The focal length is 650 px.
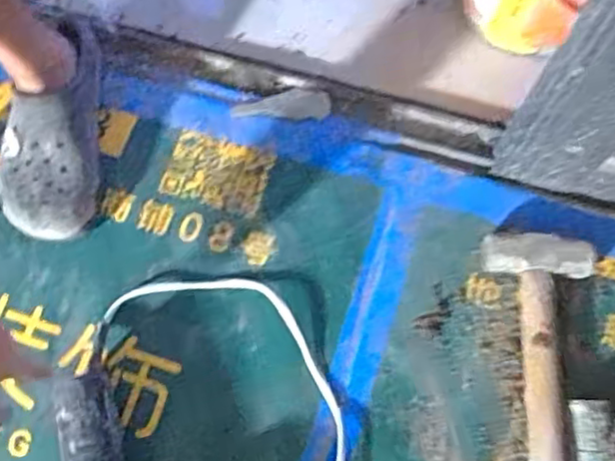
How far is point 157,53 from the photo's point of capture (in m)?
0.795

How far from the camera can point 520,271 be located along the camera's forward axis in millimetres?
672

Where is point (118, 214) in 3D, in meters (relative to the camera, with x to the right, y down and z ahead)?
(-0.209, -0.018, 0.706)

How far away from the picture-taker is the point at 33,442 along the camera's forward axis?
62.8 cm

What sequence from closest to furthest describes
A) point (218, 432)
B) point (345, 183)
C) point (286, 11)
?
point (218, 432)
point (345, 183)
point (286, 11)

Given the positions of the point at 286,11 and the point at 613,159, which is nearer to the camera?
the point at 613,159

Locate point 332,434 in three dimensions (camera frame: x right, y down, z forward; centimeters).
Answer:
(2.3, 19.7, 63.3)

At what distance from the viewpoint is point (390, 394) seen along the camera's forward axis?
646mm

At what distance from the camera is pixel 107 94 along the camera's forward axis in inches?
29.98

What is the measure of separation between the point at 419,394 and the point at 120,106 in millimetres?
465

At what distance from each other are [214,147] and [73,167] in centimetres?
15.7

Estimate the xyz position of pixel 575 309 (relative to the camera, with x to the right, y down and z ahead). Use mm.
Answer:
(275, 82, 691)

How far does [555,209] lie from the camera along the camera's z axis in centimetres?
71.2

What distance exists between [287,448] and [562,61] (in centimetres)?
42.9

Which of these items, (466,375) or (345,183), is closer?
(466,375)

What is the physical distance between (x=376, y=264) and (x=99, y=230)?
0.302 metres

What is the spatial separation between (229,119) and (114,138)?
135 mm

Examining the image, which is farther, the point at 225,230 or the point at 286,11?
the point at 286,11

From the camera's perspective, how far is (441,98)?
2.564 ft

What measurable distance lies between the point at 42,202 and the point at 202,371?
0.796 ft

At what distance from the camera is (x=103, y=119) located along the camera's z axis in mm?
751

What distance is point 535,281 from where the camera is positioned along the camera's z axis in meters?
0.664

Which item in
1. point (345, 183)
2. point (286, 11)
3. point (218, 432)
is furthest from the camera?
point (286, 11)
